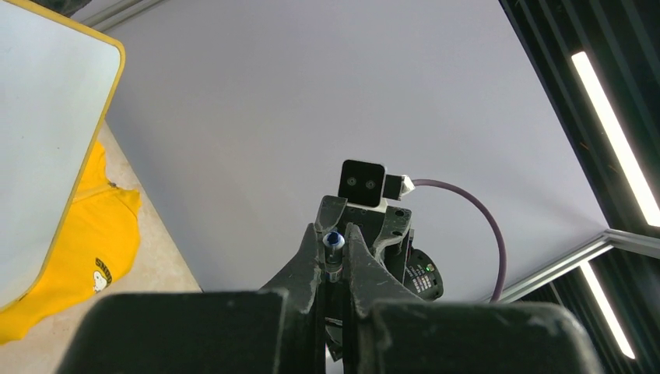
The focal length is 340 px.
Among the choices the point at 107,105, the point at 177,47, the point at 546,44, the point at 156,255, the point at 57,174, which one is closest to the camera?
the point at 57,174

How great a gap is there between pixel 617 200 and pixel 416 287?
2.71m

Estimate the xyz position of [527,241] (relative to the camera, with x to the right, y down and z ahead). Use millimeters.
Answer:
(479, 137, 835)

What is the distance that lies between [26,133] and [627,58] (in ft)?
8.08

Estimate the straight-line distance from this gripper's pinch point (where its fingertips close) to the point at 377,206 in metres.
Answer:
0.17

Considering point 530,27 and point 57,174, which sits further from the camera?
point 530,27

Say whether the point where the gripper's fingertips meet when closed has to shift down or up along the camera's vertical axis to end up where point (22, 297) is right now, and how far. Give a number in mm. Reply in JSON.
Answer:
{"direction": "down", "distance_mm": 93}

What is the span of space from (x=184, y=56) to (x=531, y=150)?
0.87 meters

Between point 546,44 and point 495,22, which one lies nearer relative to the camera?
point 495,22

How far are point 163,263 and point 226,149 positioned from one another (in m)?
0.29

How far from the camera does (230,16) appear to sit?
781mm

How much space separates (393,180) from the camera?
0.31 m

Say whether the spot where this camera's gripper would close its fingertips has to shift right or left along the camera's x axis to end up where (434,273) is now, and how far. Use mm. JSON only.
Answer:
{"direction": "right", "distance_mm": 101}

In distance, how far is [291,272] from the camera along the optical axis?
0.296ft

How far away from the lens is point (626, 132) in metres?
1.93

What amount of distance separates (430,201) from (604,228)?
0.45m

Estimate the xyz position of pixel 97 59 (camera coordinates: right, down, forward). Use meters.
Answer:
(-0.204, -0.109, 0.285)

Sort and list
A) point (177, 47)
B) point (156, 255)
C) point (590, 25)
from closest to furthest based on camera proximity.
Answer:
point (156, 255) → point (177, 47) → point (590, 25)

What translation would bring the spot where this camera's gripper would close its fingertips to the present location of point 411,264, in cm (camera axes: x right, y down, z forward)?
(7.6, 5.8, 18.9)

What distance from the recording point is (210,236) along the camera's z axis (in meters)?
0.81

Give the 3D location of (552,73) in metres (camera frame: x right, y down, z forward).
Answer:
(1.509, -0.787, 2.308)

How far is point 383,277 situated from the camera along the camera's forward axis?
87 mm

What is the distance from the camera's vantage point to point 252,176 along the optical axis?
2.639 feet

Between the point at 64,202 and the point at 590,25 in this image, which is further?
the point at 590,25

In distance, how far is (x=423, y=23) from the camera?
795mm

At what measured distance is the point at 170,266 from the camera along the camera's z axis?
673mm

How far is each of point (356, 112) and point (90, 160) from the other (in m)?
0.54
